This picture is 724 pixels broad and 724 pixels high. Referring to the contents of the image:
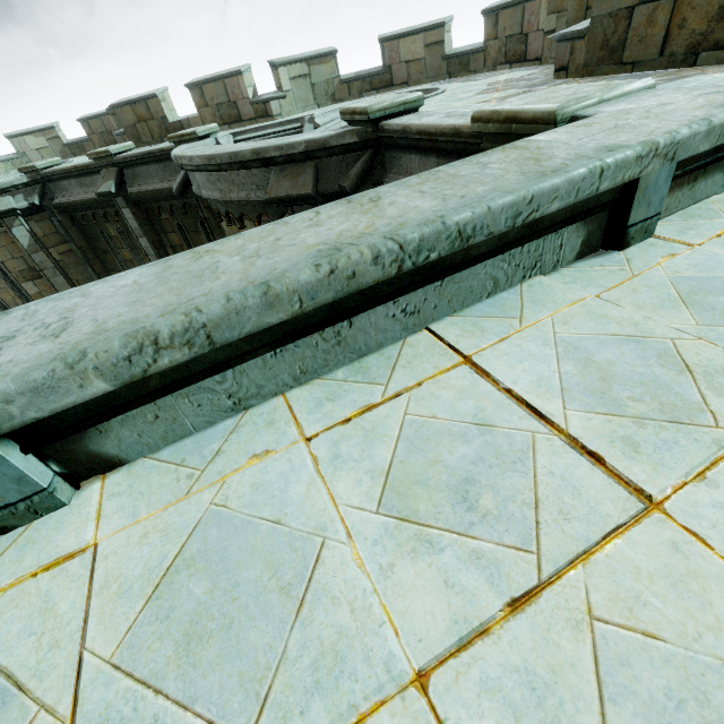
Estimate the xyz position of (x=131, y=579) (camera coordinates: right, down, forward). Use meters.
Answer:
(-0.74, 0.70, 1.16)

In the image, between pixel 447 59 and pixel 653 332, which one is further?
pixel 447 59

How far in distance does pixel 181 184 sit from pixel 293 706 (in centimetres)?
947

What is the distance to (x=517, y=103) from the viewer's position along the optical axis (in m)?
3.23

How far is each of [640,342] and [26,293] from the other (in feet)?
59.6

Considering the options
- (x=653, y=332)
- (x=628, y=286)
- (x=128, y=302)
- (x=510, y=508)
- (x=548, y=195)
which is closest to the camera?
(x=510, y=508)

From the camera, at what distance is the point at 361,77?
40.6 ft

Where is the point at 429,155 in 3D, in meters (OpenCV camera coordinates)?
(0.86, -2.65, 4.64)

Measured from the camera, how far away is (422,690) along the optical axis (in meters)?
0.84

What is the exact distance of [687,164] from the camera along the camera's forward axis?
7.13ft

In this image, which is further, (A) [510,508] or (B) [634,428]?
(B) [634,428]

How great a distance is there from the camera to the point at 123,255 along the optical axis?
13266 millimetres

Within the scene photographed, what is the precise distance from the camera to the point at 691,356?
1440mm

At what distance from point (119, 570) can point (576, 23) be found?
9.65m

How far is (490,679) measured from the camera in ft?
2.74

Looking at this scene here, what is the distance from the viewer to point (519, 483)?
120 cm

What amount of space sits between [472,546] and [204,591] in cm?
81

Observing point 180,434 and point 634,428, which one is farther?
point 180,434

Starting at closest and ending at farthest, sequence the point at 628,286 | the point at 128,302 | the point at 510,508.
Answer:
the point at 510,508 < the point at 128,302 < the point at 628,286

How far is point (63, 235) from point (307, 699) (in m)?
16.9

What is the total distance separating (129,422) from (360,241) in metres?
1.21

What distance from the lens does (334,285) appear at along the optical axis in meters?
1.46

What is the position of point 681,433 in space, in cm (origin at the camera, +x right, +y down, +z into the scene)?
(106, 24, 120)
